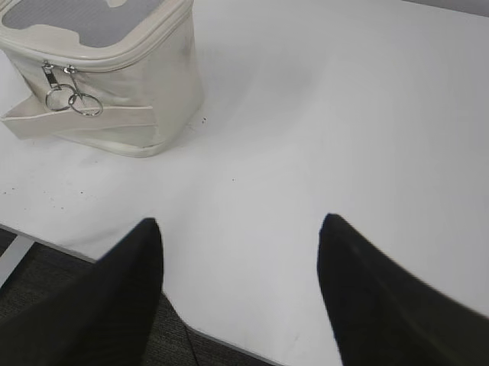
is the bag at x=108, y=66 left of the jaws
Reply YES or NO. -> YES.
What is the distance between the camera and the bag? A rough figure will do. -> 32cm.
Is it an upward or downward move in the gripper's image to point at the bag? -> Up.
